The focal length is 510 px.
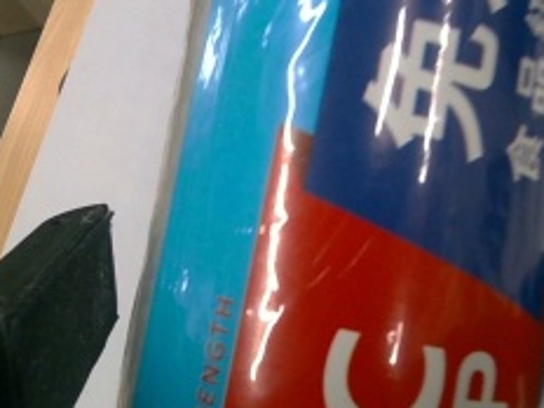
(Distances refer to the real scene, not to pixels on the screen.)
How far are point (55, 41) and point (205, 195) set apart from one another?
0.469 meters

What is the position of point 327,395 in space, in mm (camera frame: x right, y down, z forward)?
(7, 24, 64)

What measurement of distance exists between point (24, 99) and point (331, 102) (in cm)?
47.1

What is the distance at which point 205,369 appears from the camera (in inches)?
2.70

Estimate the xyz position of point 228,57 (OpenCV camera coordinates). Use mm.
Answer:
(-6, -21, 73)

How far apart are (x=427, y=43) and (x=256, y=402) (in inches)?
2.05

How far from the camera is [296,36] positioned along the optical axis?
6.9 cm

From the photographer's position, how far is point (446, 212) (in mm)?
68

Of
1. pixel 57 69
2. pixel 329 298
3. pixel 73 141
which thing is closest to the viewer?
pixel 329 298

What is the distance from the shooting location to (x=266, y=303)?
66 mm

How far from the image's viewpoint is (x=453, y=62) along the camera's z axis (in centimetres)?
6.9

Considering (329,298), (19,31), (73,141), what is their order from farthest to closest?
(19,31) → (73,141) → (329,298)

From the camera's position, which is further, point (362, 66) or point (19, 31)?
point (19, 31)

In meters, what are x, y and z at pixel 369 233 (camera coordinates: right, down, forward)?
(0.012, 0.004, 0.066)

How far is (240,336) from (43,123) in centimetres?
42.5

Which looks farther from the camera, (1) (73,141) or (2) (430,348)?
(1) (73,141)

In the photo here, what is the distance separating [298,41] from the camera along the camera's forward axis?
0.069 metres

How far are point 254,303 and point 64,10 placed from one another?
498 mm

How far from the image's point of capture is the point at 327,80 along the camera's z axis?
6.7 cm

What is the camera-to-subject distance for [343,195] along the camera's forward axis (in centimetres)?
6.6

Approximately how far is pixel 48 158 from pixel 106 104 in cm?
6.5

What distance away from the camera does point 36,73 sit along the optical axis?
1.539ft

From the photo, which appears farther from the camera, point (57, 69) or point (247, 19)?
point (57, 69)
